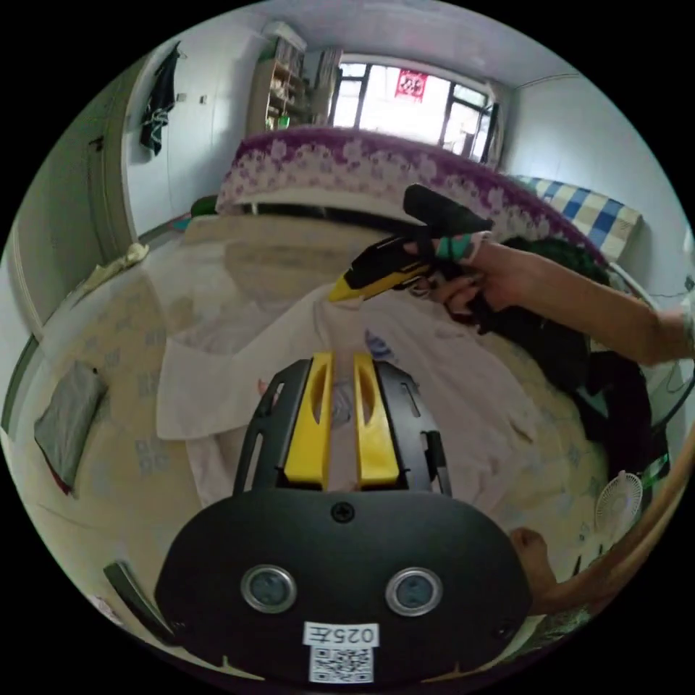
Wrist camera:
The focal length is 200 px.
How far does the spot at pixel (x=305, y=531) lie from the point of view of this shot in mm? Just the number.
41
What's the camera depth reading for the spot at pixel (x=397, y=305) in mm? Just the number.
607
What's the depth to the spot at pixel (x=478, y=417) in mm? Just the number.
419
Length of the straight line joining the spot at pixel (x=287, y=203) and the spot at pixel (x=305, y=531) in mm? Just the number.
1235
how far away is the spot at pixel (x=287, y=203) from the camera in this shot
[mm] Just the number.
877
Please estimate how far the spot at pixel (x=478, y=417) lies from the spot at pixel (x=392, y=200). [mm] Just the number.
981
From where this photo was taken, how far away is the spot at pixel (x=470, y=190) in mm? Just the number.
693
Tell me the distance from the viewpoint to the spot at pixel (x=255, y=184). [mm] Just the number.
779
